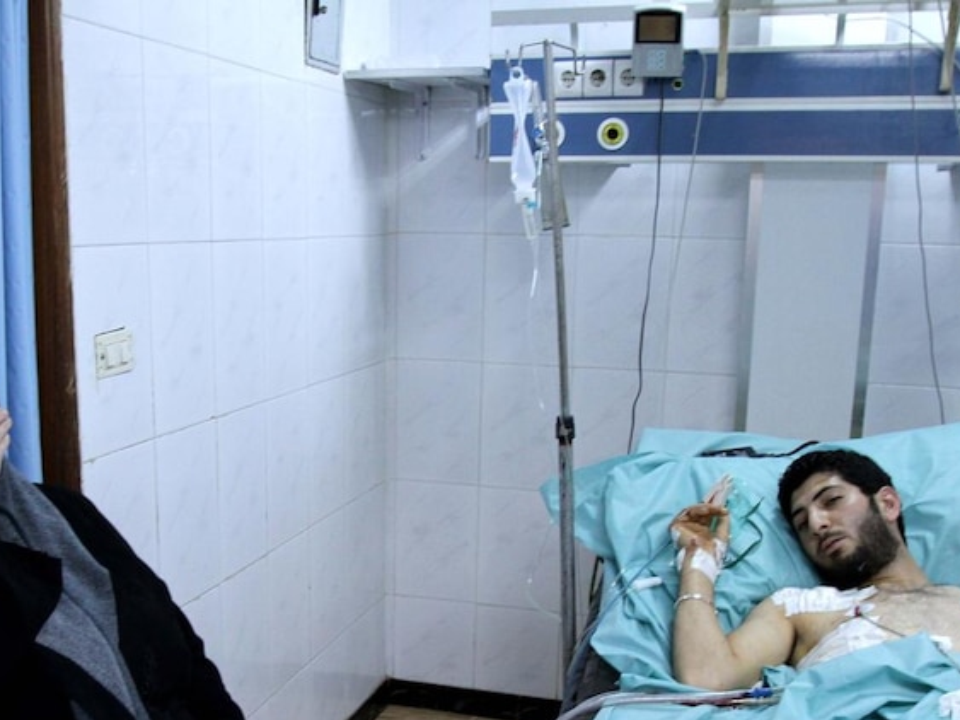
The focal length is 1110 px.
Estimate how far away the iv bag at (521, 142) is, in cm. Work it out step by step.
Edges: (521, 67), (527, 237)
Physical size ≈ 32.7 cm
Size in pixels = √((527 - 521)² + (237 - 67)²) = 170 px
Distance = focal length · physical size / size in pixels = 1110 · 32.7 / 170 = 213.5 cm
